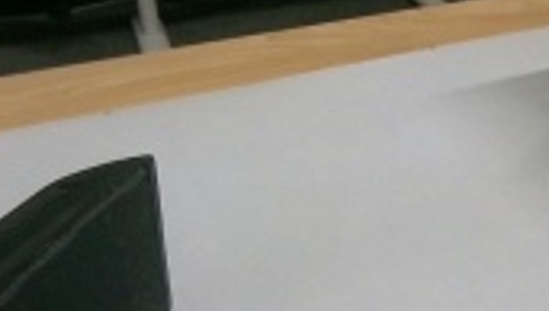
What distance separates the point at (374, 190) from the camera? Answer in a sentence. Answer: The point at (374, 190) lies at roughly 0.334 m from the camera.
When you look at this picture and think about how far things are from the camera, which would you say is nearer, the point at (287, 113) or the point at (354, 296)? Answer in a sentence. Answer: Comparing the point at (287, 113) with the point at (354, 296), the nearer to the camera is the point at (354, 296).
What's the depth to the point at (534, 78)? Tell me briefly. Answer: The depth of the point at (534, 78) is 0.412 m.
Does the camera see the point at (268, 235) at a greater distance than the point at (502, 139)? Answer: No
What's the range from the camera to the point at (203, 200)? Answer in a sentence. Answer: The point at (203, 200) has a depth from the camera of 0.337 m.
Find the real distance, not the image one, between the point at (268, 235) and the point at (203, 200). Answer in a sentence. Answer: The point at (268, 235) and the point at (203, 200) sit about 0.040 m from each other.
